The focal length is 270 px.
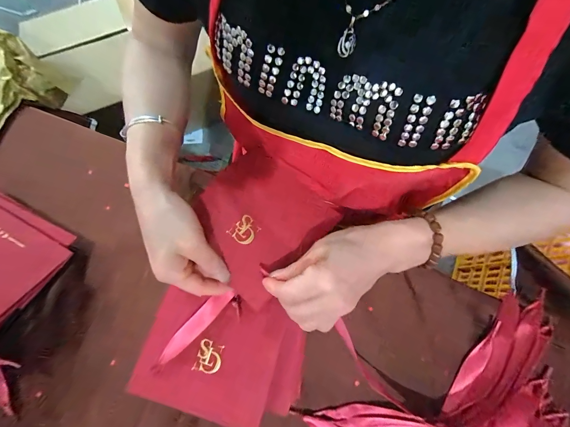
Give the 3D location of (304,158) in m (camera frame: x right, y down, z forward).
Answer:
(0.021, -0.060, 0.299)

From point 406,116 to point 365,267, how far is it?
127 mm

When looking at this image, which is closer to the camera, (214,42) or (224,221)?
(214,42)

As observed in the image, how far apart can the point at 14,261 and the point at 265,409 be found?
1.141ft

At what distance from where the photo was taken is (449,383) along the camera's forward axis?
0.299 meters

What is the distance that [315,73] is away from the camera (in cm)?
18.5

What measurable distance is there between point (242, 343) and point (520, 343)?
0.306 m

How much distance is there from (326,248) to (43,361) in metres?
0.348

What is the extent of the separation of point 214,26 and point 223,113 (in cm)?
13.8

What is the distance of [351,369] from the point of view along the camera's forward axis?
308 millimetres

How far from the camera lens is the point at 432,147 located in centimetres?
17.3

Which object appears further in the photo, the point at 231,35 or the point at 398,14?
the point at 231,35

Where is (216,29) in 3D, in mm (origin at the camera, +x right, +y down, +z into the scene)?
(-48, -129, 189)

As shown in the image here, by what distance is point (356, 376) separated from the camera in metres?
0.303

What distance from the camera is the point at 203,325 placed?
0.929ft

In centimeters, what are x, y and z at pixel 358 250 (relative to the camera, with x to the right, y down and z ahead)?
(6.3, 3.1, 23.4)

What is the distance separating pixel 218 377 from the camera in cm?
27.7

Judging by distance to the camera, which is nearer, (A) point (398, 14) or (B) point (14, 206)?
(A) point (398, 14)

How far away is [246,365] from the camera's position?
0.921 feet

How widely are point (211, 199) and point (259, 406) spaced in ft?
0.718

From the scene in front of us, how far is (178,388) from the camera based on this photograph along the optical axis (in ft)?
0.905

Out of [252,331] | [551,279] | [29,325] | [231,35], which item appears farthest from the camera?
[551,279]

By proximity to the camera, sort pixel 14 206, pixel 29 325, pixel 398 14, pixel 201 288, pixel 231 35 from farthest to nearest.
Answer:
pixel 14 206
pixel 29 325
pixel 201 288
pixel 231 35
pixel 398 14
